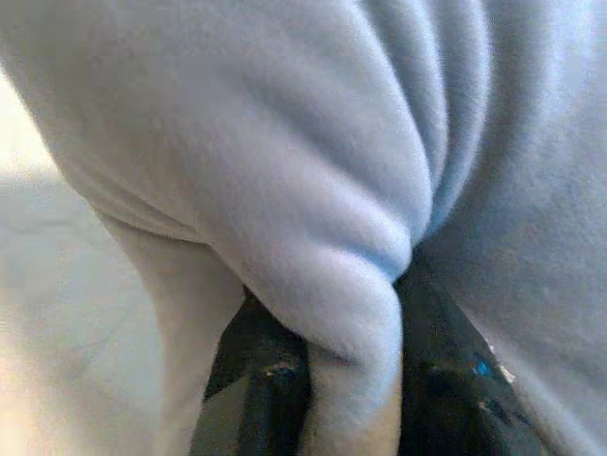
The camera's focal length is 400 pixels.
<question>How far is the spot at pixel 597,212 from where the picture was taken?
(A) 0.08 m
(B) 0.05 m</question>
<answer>A</answer>
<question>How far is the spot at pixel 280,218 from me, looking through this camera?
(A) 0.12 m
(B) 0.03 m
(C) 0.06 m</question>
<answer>C</answer>
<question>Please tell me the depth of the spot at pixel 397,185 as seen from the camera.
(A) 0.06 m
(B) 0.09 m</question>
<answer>A</answer>
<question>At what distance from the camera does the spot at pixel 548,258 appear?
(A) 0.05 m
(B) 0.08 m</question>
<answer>B</answer>
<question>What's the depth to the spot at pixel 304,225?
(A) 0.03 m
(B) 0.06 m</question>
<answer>B</answer>
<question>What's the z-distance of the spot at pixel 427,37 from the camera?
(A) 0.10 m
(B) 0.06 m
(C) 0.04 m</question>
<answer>B</answer>
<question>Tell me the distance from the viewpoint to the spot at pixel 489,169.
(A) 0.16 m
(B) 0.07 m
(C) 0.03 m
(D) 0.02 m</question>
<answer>B</answer>
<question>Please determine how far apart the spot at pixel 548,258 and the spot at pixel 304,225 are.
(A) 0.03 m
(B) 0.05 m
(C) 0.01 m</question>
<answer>B</answer>
